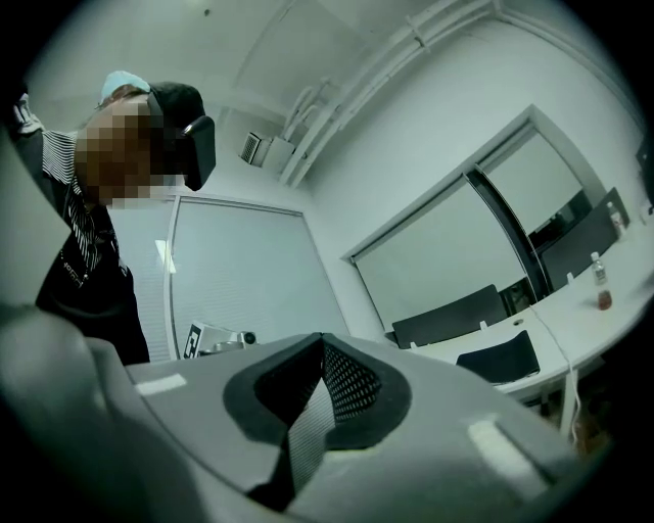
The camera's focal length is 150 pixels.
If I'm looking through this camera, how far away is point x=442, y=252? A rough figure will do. 749 millimetres
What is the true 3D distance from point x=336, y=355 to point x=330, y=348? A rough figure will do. 7 millimetres
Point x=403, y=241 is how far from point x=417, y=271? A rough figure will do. 203 millimetres
